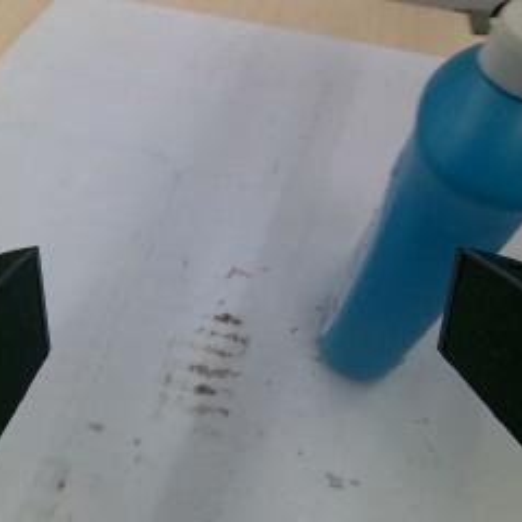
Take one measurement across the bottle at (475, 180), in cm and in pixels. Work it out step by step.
Physical size ≈ 4.5 cm
Opposite edges: (415, 122), (520, 223)
Apparent size = √((520 − 415)² + (223 − 122)²) = 146 px
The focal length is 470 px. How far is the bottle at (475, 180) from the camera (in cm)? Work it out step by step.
Distance from the camera = focal length × physical size / apparent size = 470 × 4.5 / 146 = 14.5 cm
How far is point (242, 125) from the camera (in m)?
0.374
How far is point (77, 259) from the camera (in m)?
0.305
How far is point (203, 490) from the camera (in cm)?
23.3
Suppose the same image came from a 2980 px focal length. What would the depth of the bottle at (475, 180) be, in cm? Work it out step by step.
Distance from the camera = focal length × physical size / apparent size = 2980 × 4.5 / 146 = 91.8 cm
